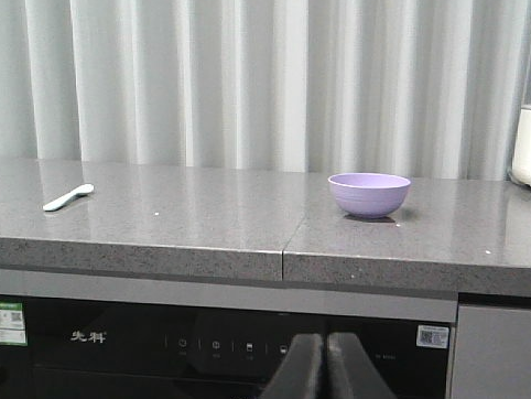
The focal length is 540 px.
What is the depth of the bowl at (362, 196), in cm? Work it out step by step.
True size ~ 11.4 cm
Opposite edges: (333, 196), (405, 196)
Size in pixels = 405 - 333 = 72 px
Depth = focal length * true size / size in pixels = 540 * 11.4 / 72 = 85.5 cm
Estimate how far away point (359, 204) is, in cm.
84.1
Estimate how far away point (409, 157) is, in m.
1.275
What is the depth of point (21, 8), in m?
1.337
